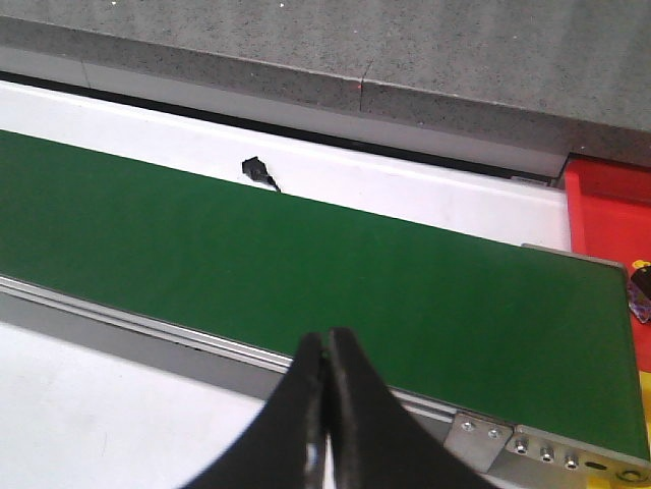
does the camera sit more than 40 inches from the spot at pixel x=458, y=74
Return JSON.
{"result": false}
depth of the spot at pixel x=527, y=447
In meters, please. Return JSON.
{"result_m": 0.296}
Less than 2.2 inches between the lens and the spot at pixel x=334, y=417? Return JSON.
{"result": false}
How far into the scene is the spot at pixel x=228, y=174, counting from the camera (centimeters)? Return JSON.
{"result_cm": 55.6}
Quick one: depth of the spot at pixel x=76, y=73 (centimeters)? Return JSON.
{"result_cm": 64.4}
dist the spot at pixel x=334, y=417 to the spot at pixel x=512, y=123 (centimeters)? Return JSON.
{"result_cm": 47.7}
